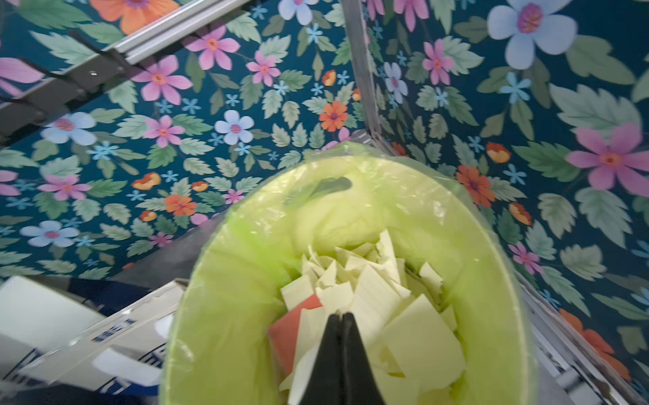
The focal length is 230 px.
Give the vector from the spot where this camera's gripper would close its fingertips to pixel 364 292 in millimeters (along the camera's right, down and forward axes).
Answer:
(36, 58, 182)

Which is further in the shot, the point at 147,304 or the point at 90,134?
the point at 90,134

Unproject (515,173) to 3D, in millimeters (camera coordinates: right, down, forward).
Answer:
(256, -31, 323)

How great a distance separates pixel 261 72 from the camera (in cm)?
49.7

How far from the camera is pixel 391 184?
0.697ft

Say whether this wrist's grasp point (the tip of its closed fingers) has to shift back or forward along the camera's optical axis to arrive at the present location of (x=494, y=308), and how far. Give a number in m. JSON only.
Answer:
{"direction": "forward", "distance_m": 0.063}

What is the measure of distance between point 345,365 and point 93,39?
57.1 cm

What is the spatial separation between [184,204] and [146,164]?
0.471 ft

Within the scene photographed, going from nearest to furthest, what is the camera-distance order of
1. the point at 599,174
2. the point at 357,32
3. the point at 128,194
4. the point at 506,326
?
the point at 506,326 → the point at 599,174 → the point at 357,32 → the point at 128,194

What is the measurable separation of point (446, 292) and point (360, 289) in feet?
0.312

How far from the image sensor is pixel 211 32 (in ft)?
1.376

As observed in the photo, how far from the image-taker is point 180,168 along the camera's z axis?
22.62 inches

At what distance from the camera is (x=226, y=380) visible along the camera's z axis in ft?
0.642

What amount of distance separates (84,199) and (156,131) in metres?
0.245

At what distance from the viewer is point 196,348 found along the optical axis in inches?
7.30

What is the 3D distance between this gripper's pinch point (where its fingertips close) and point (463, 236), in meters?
0.135

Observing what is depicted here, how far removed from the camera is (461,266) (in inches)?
7.99

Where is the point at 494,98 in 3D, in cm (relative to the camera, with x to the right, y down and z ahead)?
(21.0, -12.2, 30.0)

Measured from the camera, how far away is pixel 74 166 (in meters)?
0.485

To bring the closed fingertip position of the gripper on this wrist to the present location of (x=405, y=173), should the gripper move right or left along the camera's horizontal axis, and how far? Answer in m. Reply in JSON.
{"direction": "right", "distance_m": 0.059}

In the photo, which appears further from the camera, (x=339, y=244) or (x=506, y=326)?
(x=339, y=244)

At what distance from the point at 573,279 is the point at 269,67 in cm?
62.6

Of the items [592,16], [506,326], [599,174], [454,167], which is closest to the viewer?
[506,326]

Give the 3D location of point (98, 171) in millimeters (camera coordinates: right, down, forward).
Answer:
(-531, -54, 509)

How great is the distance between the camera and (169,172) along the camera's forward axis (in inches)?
22.48
